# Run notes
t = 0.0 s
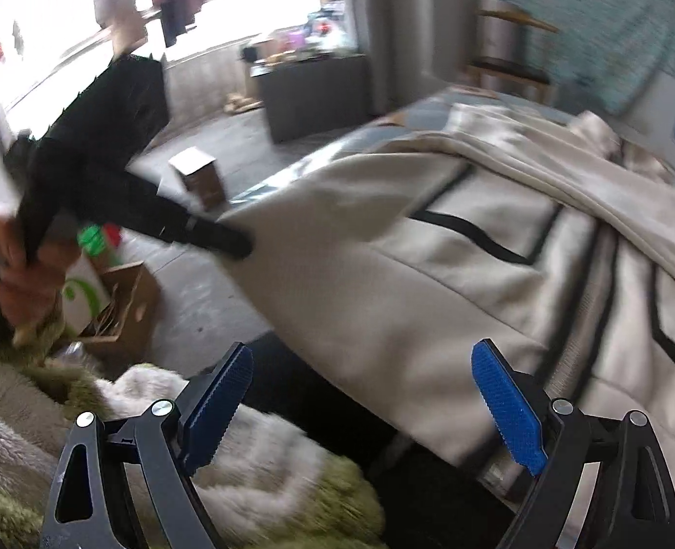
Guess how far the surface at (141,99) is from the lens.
approximately 14.2 centimetres
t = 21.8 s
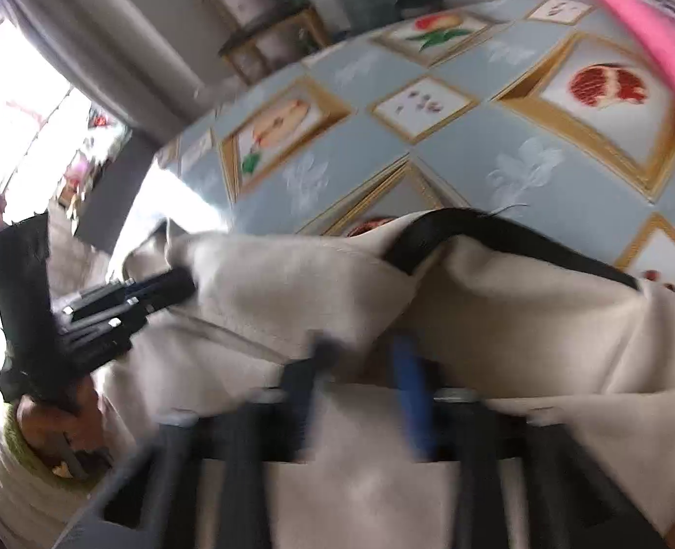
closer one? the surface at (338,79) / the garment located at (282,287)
the garment located at (282,287)
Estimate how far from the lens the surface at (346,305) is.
approximately 11.8 centimetres
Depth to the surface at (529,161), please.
approximately 14.0 centimetres
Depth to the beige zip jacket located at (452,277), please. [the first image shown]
approximately 18.8 centimetres
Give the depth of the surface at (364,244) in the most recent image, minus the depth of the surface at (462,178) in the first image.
-15.3 centimetres
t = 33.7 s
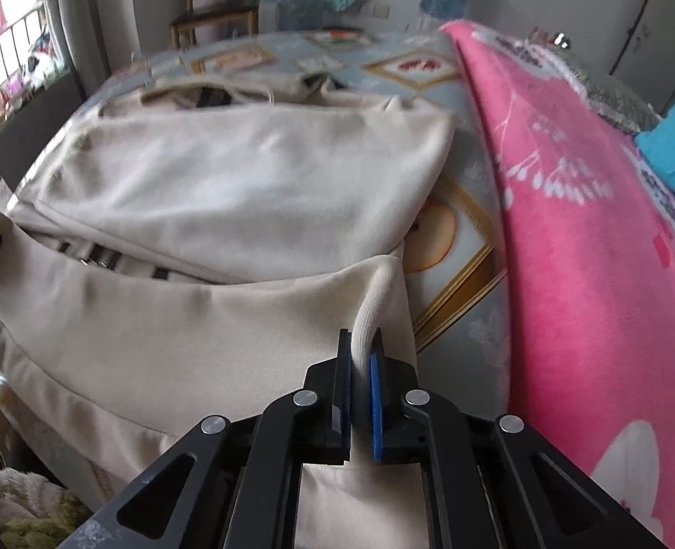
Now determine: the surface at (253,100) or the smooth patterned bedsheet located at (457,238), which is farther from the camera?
the surface at (253,100)
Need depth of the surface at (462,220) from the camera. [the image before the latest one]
approximately 11.3 centimetres
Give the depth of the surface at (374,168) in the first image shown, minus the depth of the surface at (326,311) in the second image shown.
15.8 centimetres
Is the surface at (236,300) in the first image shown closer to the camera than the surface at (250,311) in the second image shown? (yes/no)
no
